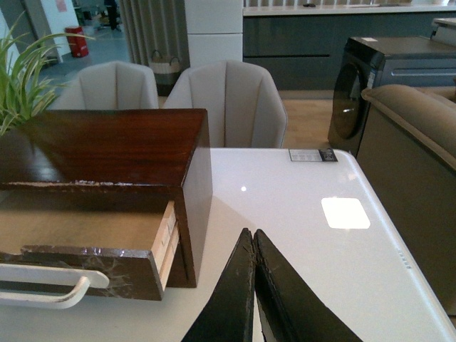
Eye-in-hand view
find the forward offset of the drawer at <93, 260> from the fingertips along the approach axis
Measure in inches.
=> 5.1 in
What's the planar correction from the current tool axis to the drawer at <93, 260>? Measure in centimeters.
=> left by 14.6 cm / down by 15.1 cm
